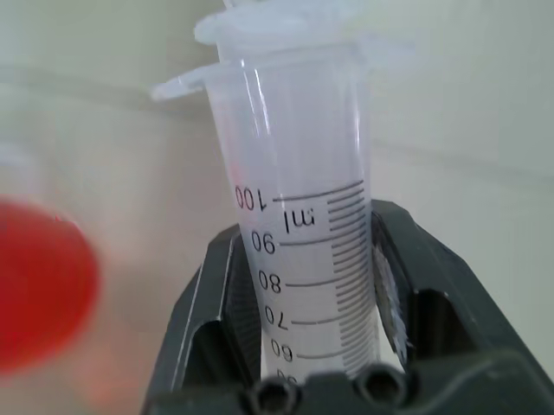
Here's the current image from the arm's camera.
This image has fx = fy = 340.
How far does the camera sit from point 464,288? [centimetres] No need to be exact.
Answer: 6 cm
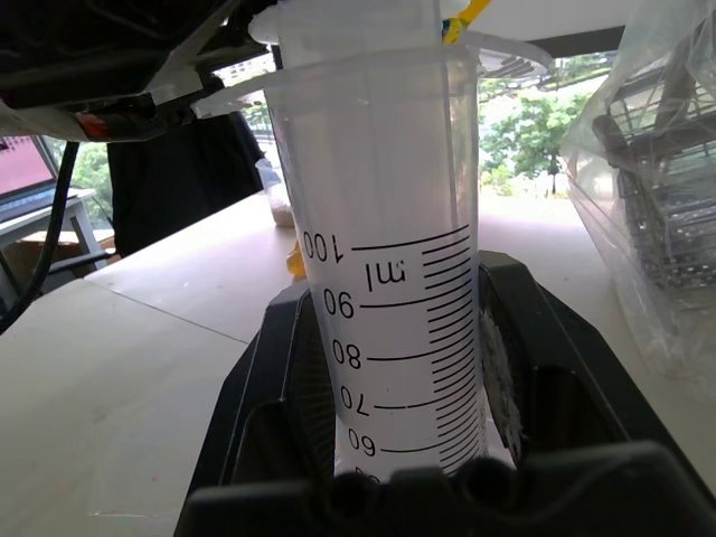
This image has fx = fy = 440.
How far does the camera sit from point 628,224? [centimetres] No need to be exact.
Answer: 28 cm
